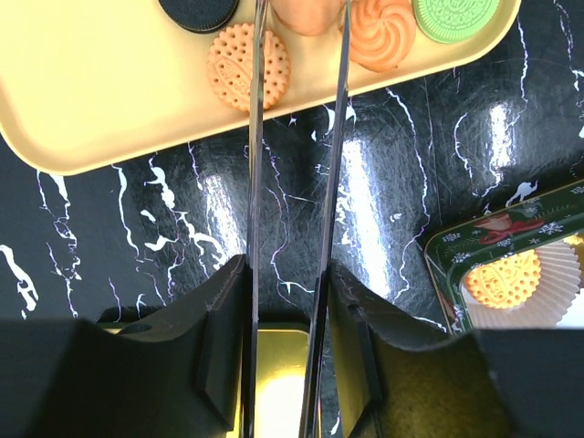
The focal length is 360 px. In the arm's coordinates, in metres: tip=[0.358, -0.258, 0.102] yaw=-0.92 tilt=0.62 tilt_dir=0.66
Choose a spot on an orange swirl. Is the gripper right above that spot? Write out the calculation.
Orange swirl: at (384, 27)
Spot straight below the gripper: (291, 217)
Gap right in the image: about 0.049 m
Gap up in the image: about 0.111 m
Image right, in the arm's axes = (cos(yaw), sin(yaw)) = (cos(-0.92), sin(-0.92)) = (0.606, -0.796)
Image up, in the arm's axes = (-sin(yaw), cos(yaw)) = (0.796, 0.606)
Move = gap right * image right + gap up * image up = 0.049 * (0.606, -0.796) + 0.111 * (0.796, 0.606) = (0.118, 0.028) m
Goal = tip + move = (0.358, -0.258) + (0.118, 0.028) = (0.476, -0.230) m
Length of the move = sqrt(0.118^2 + 0.028^2) = 0.121 m
Lined up (within 0.02 m)? 0.121 >= 0.02, so no
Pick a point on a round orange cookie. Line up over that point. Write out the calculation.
Round orange cookie: at (504, 283)
Spot straight below the gripper: (291, 217)
Gap right in the image: about 0.136 m
Gap up in the image: about -0.037 m
Image right, in the arm's axes = (cos(yaw), sin(yaw)) = (cos(-0.92), sin(-0.92)) = (0.606, -0.796)
Image up, in the arm's axes = (-sin(yaw), cos(yaw)) = (0.796, 0.606)
Move = gap right * image right + gap up * image up = 0.136 * (0.606, -0.796) + (-0.037) * (0.796, 0.606) = (0.053, -0.131) m
Goal = tip + move = (0.358, -0.258) + (0.053, -0.131) = (0.411, -0.389) m
Length of the move = sqrt(0.053^2 + (-0.131)^2) = 0.141 m
Lined up before the move (within 0.02 m)? 0.141 >= 0.02, so no
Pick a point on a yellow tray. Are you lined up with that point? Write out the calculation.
Yellow tray: at (104, 86)
Spot straight below the gripper: (291, 217)
Gap right in the image: about -0.115 m
Gap up in the image: about 0.082 m
Image right, in the arm's axes = (cos(yaw), sin(yaw)) = (cos(-0.92), sin(-0.92)) = (0.606, -0.796)
Image up, in the arm's axes = (-sin(yaw), cos(yaw)) = (0.796, 0.606)
Move = gap right * image right + gap up * image up = -0.115 * (0.606, -0.796) + 0.082 * (0.796, 0.606) = (-0.004, 0.141) m
Goal = tip + move = (0.358, -0.258) + (-0.004, 0.141) = (0.354, -0.117) m
Length of the move = sqrt((-0.004)^2 + 0.141^2) = 0.141 m
Lined up (within 0.02 m)? 0.141 >= 0.02, so no
